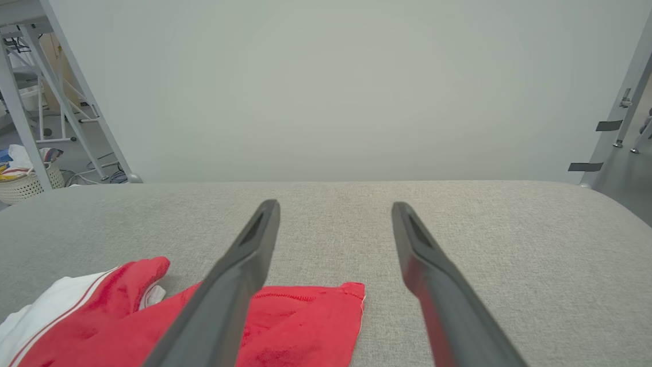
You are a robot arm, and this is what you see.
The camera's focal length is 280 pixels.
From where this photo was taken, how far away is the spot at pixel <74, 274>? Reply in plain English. The photo places the spot at pixel <74, 274> at a depth of 32.2 centimetres.
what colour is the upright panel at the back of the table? white
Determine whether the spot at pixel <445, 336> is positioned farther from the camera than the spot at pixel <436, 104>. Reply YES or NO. NO
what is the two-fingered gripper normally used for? grabbing and holding things
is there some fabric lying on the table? yes, there is
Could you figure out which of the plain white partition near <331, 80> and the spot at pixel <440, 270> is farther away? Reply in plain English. Of the plain white partition near <331, 80> and the spot at pixel <440, 270>, the one with the larger depth is the plain white partition near <331, 80>.
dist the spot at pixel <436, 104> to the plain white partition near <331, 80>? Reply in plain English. The straight-line distance between the spot at pixel <436, 104> and the plain white partition near <331, 80> is 22.1 centimetres.
